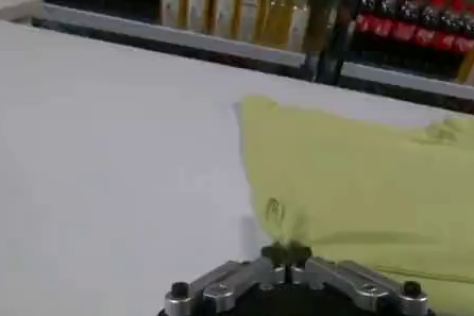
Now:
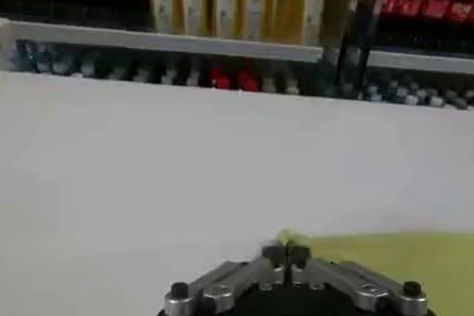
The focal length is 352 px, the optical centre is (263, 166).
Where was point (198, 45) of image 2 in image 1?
[197, 40]
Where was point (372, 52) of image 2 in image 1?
[346, 63]
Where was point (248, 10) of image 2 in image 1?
[243, 15]
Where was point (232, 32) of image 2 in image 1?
[228, 33]
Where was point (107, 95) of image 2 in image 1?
[126, 56]
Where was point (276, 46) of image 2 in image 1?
[265, 49]
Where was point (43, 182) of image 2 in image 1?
[85, 96]
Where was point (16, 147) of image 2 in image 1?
[63, 76]
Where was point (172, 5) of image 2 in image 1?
[179, 4]
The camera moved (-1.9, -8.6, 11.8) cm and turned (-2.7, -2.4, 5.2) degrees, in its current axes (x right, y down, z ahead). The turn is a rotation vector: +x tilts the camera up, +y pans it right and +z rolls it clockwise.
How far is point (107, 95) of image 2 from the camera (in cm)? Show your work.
In image 1: (126, 56)
Lens distortion: small
Without the rotation = (126, 56) rotated by (2.7, 2.4, -5.2) degrees = (131, 52)
Shift in y = 52 - 95 = -43 px
Pixels from centre = 52 - 166 = -114 px
Depth = (focal length * move down - pixels from centre * move ahead) / shift = (352 * (-8.6) - (-114) * 11.8) / (-43) = (-3027.2 - (-1345.2)) / (-43) = -1682 / (-43) = 39.1 cm
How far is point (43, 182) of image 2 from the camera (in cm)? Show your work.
In image 1: (85, 96)
Lens distortion: small
Without the rotation = (85, 96) rotated by (2.7, 2.4, -5.2) degrees = (95, 96)
Shift in y = 96 - 182 = -86 px
Pixels from centre = 96 - 166 = -70 px
Depth = (focal length * move down - pixels from centre * move ahead) / shift = (352 * (-8.6) - (-70) * 11.8) / (-86) = (-3027.2 - (-826)) / (-86) = -2201.2 / (-86) = 25.6 cm
